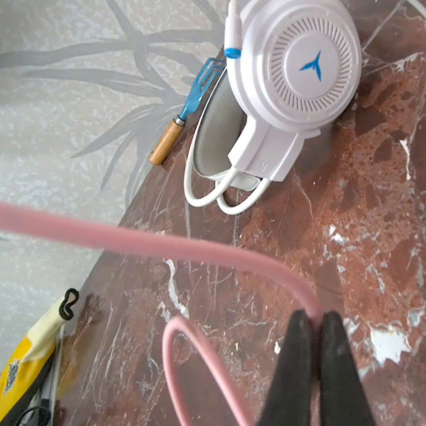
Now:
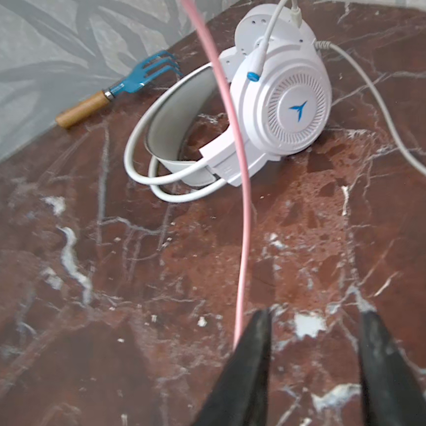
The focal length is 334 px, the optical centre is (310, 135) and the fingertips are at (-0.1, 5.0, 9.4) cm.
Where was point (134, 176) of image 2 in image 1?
[191, 200]
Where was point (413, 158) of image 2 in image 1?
out of view
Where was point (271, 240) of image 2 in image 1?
[331, 234]
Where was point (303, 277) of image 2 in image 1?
[371, 277]
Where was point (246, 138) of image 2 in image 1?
[267, 124]
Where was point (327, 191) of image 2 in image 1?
[382, 153]
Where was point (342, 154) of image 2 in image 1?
[393, 97]
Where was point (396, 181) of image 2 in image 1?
out of view
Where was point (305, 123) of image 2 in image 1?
[331, 78]
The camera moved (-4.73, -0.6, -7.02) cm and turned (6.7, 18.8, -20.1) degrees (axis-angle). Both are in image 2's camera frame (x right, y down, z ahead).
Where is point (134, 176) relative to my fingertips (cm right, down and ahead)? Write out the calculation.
Match in image 1: (191, 200)
Lens distortion: small
With the camera's turn undone = (191, 200) rotated by (-6.7, -18.8, 20.1) degrees = (13, 181)
Disparity in x = 13 - 134 = -121 px
Pixels from centre = 13 - 310 = -297 px
Depth = (focal length * move right - pixels from centre * move ahead) / disparity = (334 * (-4.73) - (-297) * (-7.02)) / (-121) = (-1579.82 - 2084.94) / (-121) = -3664.76 / (-121) = 30.3 cm
Right of the camera ≈ -16.0 cm
Down from the camera ≈ 3.5 cm
From the fingertips = (right, down, depth) - fingertips = (-16.0, 3.5, 30.3) - (-0.1, 5.0, 9.4) = (-15.9, -1.5, 20.9) cm
Between the fingers? no
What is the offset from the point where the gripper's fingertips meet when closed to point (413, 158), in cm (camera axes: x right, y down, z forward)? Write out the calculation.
Match in image 1: out of view, so can't triangulate
Depth by eye ≈ 26.5 cm
Right of the camera = (x - centre x) * depth / focal length = (413 - 310) * 26.5 / 334 = 8.2 cm
Down from the camera = (y - centre y) * depth / focal length = (158 - 135) * 26.5 / 334 = 1.8 cm
From the fingertips = (right, down, depth) - fingertips = (8.2, 1.8, 26.5) - (-0.1, 5.0, 9.4) = (8.3, -3.2, 17.1) cm
Between the fingers? no
